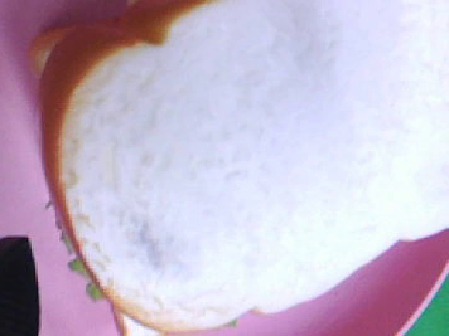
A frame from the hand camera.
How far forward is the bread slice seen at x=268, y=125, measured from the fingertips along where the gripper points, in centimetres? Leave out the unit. 5.2
